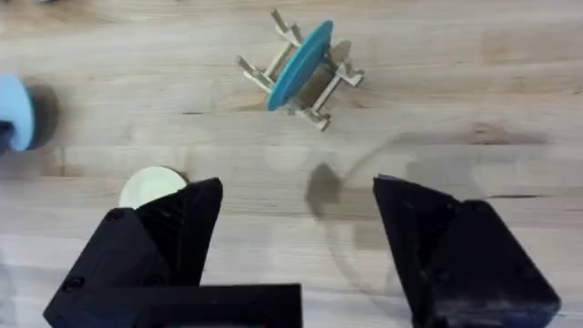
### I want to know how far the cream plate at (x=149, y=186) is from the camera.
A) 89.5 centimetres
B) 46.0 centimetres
B)

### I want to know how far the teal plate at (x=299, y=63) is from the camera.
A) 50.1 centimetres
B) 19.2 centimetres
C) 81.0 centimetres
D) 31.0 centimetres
D)

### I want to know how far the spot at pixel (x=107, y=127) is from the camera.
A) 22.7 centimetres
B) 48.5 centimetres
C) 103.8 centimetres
B)

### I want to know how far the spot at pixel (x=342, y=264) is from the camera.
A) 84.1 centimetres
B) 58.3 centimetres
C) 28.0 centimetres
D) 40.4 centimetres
D)

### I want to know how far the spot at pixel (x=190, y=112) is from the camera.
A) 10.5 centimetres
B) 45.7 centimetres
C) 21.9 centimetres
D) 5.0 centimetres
B)

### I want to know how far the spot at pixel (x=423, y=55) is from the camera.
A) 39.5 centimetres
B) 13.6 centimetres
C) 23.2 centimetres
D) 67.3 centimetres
A)

